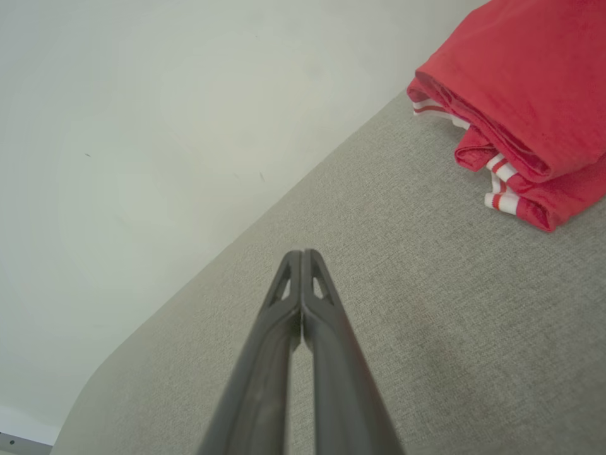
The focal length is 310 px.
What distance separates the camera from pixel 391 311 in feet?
0.606

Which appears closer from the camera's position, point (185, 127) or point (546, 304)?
point (546, 304)

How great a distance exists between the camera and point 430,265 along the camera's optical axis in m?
0.187

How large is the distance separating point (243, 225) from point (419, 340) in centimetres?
56.4

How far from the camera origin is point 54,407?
34.54 inches

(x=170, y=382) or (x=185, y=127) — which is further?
(x=185, y=127)

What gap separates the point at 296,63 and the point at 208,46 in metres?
0.146

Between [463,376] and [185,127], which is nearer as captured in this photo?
[463,376]

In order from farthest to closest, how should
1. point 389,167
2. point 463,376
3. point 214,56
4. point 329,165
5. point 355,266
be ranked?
point 214,56, point 329,165, point 389,167, point 355,266, point 463,376

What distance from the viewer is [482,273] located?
160mm

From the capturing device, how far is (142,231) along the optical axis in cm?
67.2

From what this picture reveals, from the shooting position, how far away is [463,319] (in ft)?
0.501

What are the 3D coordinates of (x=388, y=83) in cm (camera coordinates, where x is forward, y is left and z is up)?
(58.0, -15.6, 26.4)

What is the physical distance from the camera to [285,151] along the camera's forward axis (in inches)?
24.54

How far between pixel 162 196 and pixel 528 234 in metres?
0.634

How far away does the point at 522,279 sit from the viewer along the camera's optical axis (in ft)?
0.473

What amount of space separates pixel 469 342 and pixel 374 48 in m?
0.552

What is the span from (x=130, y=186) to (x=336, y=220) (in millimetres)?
500

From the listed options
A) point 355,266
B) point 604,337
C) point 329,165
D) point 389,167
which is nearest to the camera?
point 604,337

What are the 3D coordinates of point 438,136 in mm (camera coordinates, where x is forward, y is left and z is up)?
(271, -118, 80)

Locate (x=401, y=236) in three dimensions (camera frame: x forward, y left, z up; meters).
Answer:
(0.220, -0.070, -0.007)

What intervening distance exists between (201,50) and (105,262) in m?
0.491

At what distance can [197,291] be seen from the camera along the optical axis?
0.442 meters
